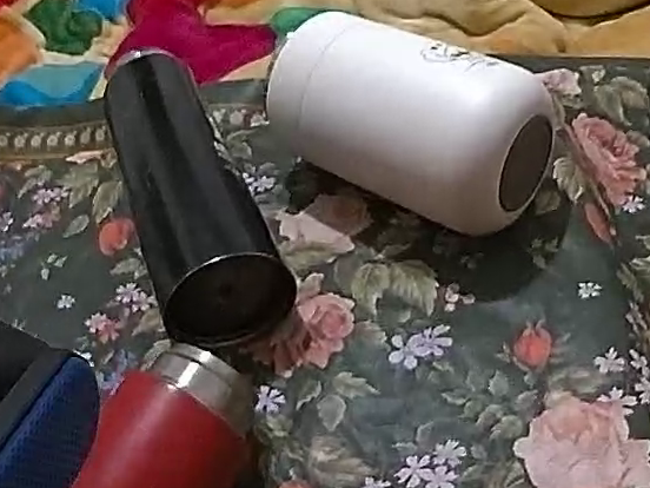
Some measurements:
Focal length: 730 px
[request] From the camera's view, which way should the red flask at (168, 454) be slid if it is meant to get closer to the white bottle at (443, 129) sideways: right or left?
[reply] right
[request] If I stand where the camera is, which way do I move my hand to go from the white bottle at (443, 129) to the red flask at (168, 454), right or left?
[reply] left
